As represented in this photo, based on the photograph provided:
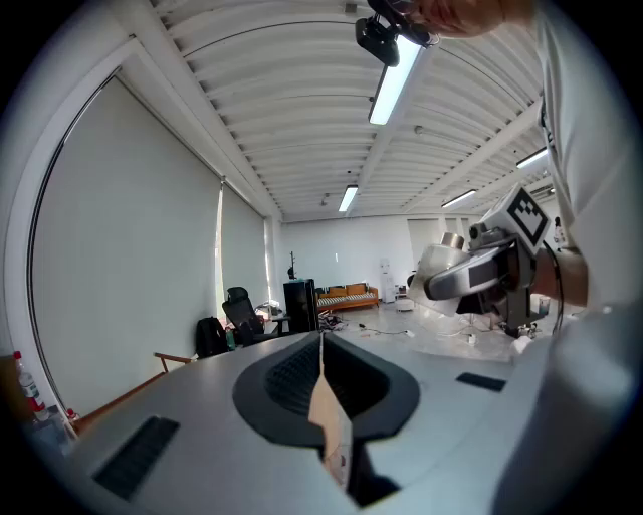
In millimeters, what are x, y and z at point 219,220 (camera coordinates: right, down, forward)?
(-1374, -506, 1795)

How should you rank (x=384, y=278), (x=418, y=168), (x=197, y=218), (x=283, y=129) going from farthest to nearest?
(x=384, y=278) → (x=418, y=168) → (x=283, y=129) → (x=197, y=218)

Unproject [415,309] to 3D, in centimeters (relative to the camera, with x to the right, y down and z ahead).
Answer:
(234.0, 127.4, 333.6)

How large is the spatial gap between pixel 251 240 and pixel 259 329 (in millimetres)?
1736

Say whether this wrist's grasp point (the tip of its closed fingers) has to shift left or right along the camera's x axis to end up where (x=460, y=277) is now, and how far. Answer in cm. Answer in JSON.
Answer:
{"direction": "right", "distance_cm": 12.3}

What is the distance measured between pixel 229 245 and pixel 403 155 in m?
3.16

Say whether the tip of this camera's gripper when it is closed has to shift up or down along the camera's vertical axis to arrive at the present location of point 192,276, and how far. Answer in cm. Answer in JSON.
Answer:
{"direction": "down", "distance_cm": 12.8}

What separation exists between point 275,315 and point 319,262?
2.10 meters

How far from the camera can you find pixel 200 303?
1334 millimetres

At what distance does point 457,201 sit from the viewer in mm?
3522

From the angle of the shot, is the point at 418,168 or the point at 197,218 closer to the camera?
the point at 197,218

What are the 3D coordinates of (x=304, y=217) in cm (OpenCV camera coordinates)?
(-51.0, -124.8, 456.4)

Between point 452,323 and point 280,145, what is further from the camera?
point 452,323

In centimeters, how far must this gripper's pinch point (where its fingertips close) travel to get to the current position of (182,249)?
170.3

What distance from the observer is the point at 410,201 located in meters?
4.17

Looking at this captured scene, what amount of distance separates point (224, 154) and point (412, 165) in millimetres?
3139

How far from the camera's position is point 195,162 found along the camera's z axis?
49.12 inches

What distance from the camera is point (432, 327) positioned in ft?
7.38

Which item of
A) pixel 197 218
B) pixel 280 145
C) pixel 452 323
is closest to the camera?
pixel 197 218

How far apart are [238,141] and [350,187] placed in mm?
1872

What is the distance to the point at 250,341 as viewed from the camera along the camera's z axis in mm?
1446

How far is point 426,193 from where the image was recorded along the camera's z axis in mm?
3393

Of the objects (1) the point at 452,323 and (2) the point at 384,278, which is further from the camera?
(2) the point at 384,278

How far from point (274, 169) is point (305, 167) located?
540 millimetres

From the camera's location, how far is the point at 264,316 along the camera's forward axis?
2.54m

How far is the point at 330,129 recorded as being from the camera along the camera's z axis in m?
1.60

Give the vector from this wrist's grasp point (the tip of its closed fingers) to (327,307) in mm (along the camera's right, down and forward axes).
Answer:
(141, 1280, 3901)
